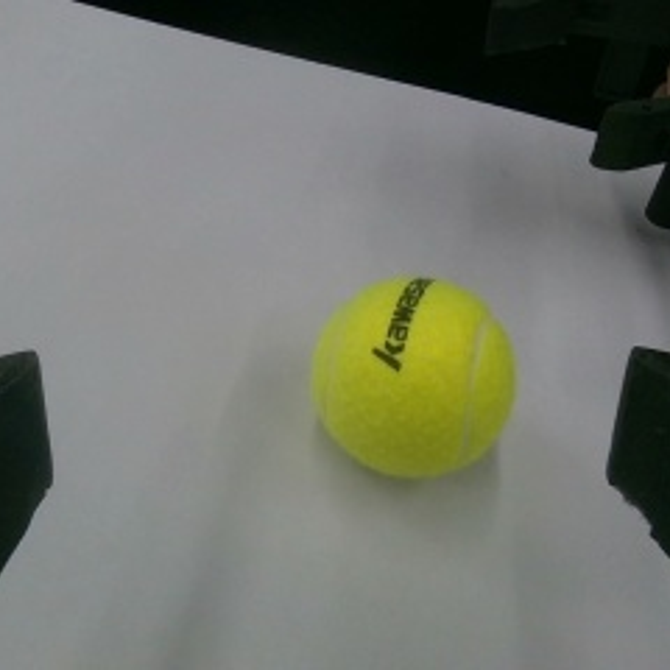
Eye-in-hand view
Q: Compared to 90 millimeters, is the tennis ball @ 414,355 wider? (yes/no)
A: no
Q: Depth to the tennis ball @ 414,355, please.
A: 17.5 centimeters
